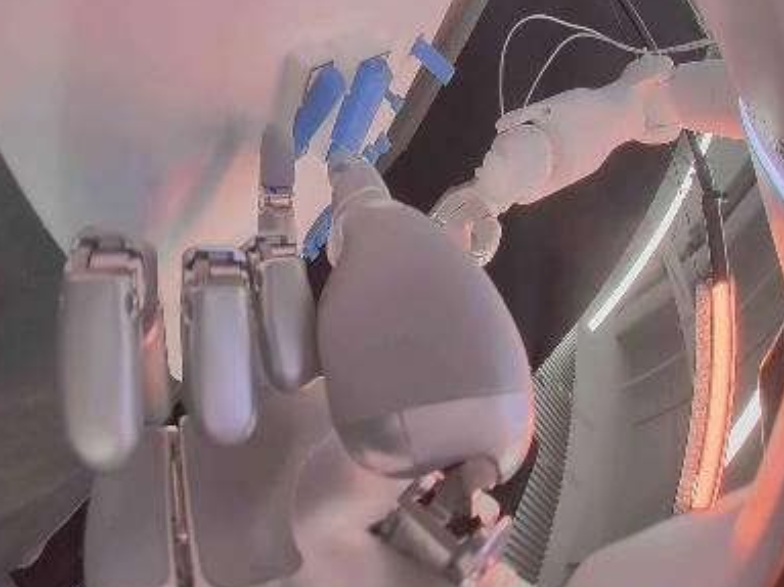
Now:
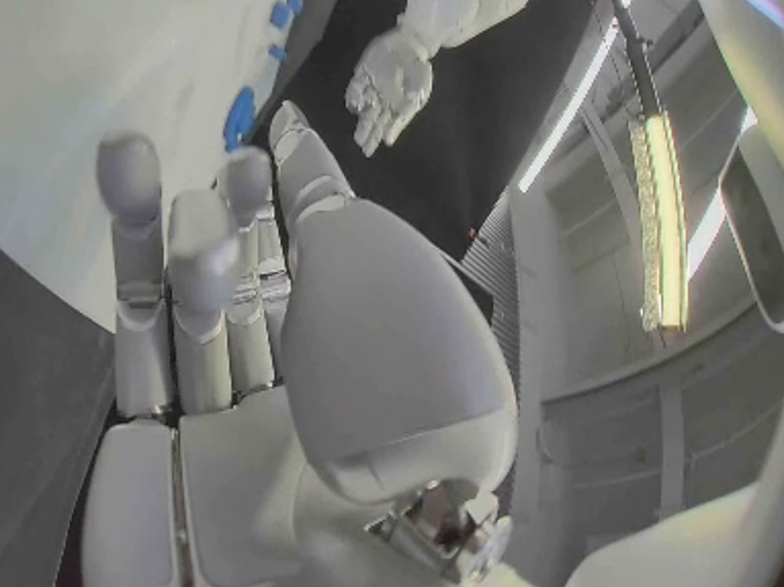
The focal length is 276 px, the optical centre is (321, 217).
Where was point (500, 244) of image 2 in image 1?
[559, 385]
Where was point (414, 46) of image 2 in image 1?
[486, 202]
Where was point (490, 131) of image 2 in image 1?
[561, 270]
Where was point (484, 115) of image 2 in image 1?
[557, 253]
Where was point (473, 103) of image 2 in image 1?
[548, 239]
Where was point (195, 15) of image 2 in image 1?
[295, 180]
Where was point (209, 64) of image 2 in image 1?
[301, 205]
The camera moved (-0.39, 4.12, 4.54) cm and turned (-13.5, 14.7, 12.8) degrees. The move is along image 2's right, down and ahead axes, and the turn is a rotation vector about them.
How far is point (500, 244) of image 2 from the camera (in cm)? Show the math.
Match in image 1: (559, 385)
Lens distortion: too large to triangulate
Depth ≈ 170.2 cm
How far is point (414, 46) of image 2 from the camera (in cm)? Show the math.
Match in image 1: (486, 202)
Lens distortion: too large to triangulate
Depth ≈ 32.4 cm
